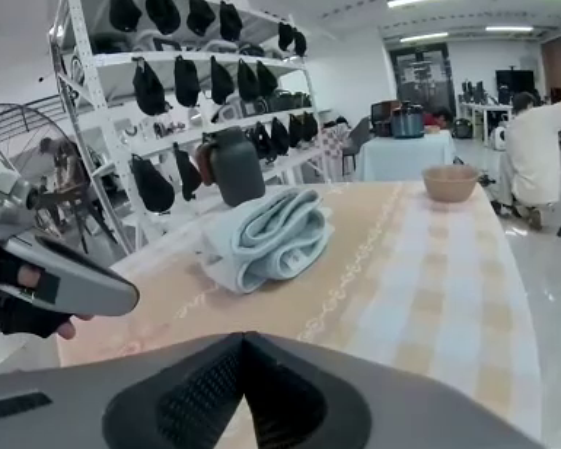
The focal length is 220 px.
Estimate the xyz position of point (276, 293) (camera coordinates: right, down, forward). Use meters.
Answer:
(-0.004, 0.088, 0.273)

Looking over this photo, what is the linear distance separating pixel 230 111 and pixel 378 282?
1.597 m

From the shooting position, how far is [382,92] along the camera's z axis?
15.045 ft

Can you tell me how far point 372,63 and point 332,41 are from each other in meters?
1.070

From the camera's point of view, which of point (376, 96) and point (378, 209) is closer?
point (378, 209)

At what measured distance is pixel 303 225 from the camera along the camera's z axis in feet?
1.103

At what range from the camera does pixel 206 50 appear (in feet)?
4.271

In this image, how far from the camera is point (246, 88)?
49.26 inches

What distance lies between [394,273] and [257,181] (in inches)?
17.73

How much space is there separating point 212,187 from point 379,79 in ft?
17.560

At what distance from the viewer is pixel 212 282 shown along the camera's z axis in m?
0.317

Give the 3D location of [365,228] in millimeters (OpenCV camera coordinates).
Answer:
(145, 6, 371)

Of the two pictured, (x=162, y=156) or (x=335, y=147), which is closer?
(x=162, y=156)

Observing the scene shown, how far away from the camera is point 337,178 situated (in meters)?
2.933

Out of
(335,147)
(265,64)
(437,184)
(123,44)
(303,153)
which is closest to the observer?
(437,184)

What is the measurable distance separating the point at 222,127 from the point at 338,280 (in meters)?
1.165

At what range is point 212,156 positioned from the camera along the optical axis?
0.573 metres

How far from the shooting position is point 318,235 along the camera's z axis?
0.339m

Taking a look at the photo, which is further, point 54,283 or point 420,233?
point 420,233

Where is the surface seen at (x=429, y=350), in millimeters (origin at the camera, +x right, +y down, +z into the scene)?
(132, 108, 161)

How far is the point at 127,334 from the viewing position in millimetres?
233

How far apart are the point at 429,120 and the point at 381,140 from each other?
2.766 ft

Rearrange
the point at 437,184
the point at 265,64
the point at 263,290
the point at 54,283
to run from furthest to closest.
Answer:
1. the point at 265,64
2. the point at 437,184
3. the point at 263,290
4. the point at 54,283
